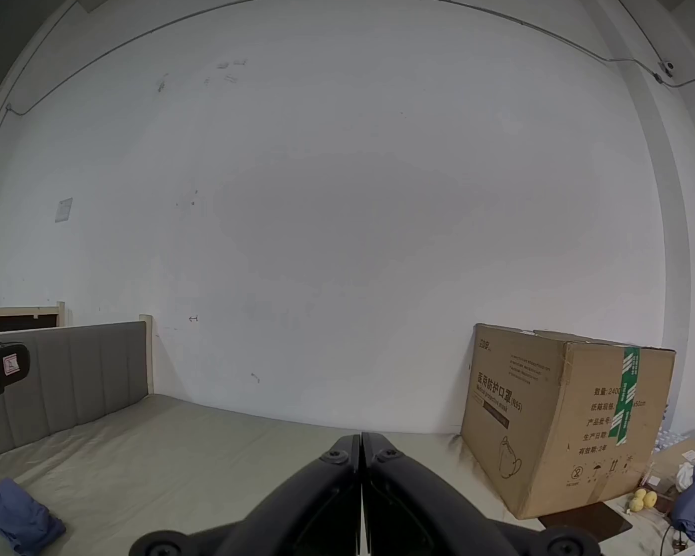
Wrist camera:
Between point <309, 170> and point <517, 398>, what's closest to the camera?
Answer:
Point <517, 398>
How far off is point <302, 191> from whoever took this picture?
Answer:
Around 47.6 inches
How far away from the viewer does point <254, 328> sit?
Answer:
Around 45.9 inches
